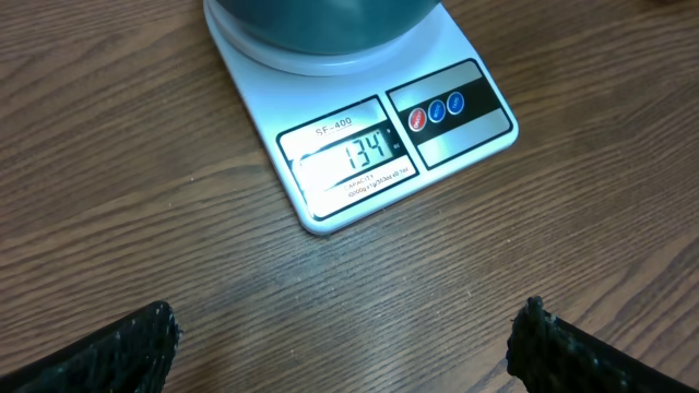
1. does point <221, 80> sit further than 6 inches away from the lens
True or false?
True.
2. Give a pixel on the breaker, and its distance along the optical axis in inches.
I can't see the breaker here.
